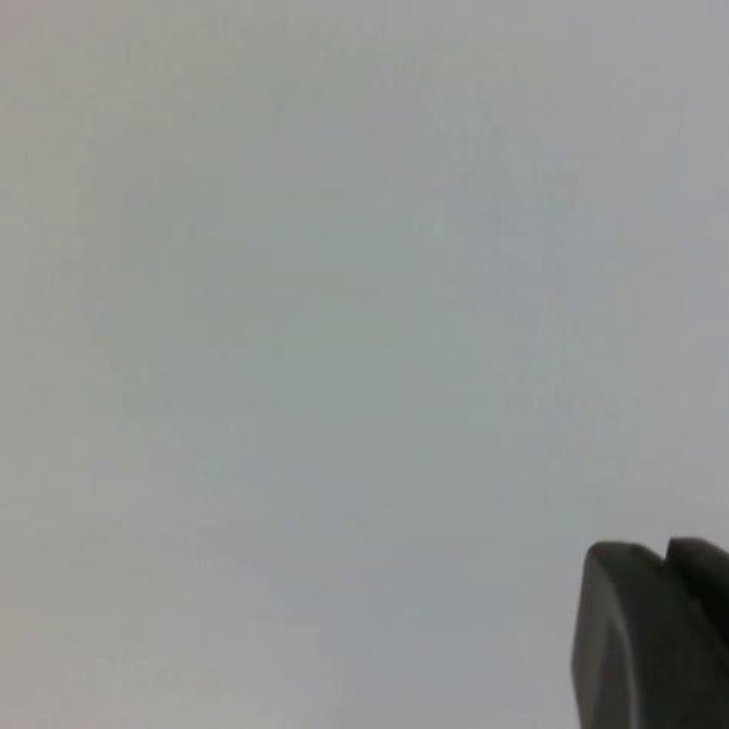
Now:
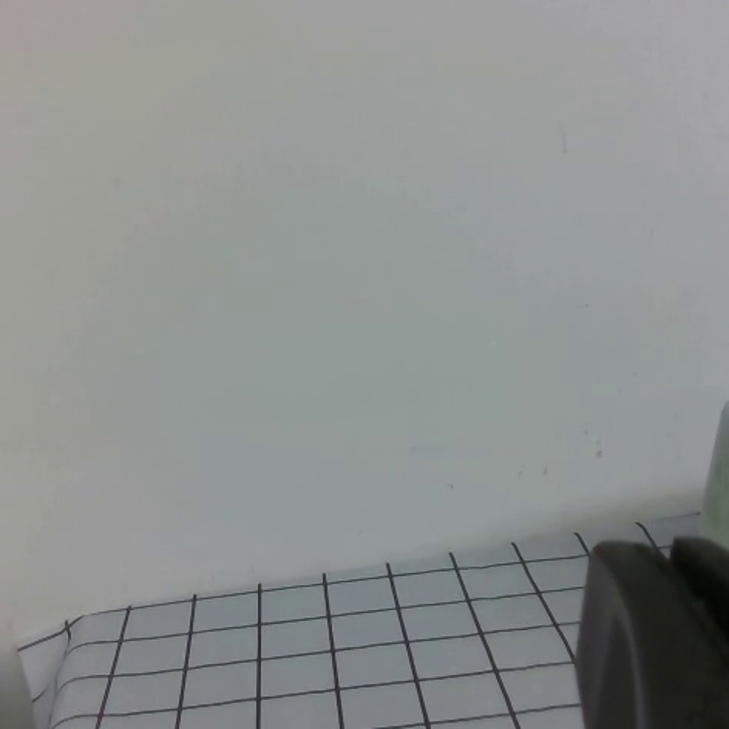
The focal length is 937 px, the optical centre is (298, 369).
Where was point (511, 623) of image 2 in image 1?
out of view
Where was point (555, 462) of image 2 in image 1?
out of view
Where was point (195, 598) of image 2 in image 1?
out of view
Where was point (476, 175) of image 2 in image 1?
out of view
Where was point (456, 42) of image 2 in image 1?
out of view
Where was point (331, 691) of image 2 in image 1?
out of view
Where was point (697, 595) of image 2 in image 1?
on the gripper
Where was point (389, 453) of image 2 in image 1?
hidden
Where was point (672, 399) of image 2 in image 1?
out of view
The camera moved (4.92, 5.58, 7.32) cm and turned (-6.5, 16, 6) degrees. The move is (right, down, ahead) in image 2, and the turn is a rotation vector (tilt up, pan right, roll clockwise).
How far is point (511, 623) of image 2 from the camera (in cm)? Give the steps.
In image 1: out of view, so can't triangulate
Estimated depth: about 59.3 cm
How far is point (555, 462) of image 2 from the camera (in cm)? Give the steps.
In image 1: out of view, so can't triangulate
Estimated depth: about 65.2 cm
